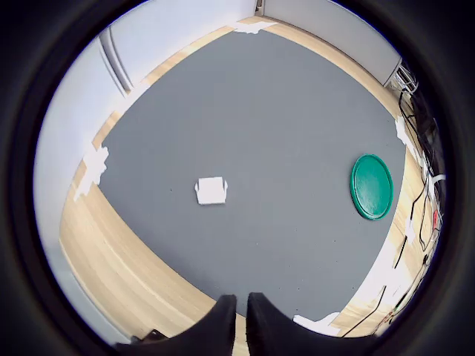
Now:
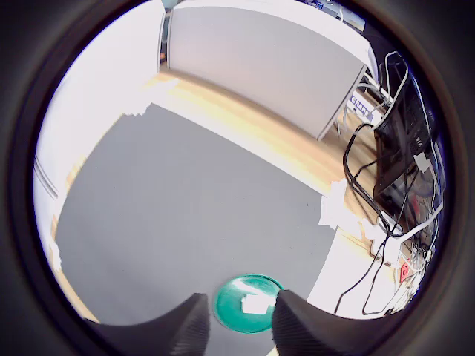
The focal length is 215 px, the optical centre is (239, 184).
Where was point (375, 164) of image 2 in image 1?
[414, 117]
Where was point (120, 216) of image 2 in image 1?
[252, 95]
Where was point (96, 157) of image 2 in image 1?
[205, 54]
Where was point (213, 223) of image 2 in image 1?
[340, 112]
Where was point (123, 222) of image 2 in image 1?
[256, 99]
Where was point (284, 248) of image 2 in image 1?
[384, 145]
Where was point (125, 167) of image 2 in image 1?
[251, 62]
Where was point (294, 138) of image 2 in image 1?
[370, 79]
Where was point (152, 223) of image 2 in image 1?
[290, 103]
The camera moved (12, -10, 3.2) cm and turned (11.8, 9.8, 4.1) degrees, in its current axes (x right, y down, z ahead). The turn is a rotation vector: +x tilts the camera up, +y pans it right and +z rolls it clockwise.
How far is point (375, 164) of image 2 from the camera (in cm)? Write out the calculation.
In image 1: (414, 117)
Lens distortion: too large to triangulate
Estimated depth ≈ 33.3 cm
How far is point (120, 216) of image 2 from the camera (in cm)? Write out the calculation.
In image 1: (252, 95)
Lens distortion: too large to triangulate
Estimated depth ≈ 22.5 cm
